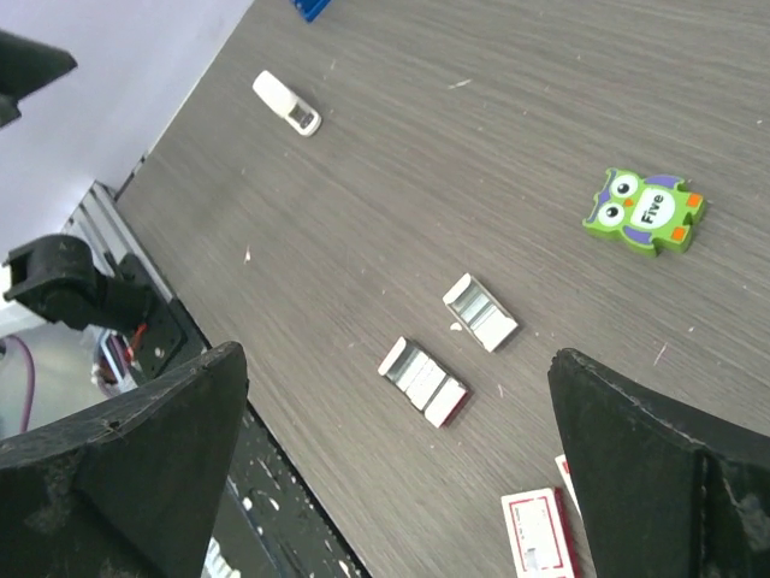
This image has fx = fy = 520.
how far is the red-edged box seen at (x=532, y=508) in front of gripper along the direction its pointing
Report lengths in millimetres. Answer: Roughly 29 mm ahead of the tips.
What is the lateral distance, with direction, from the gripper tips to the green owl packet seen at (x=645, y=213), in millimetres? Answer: Close to 167 mm to the right.
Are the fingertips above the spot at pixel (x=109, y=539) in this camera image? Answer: Yes.
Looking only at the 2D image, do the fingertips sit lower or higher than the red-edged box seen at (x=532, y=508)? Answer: In the 2D image, the fingertips appear higher than the red-edged box seen at (x=532, y=508).
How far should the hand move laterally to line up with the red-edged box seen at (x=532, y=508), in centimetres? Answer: Best guess: 8.5 cm to the right.
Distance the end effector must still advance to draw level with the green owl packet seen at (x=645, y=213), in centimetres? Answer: Around 18.9 cm forward.
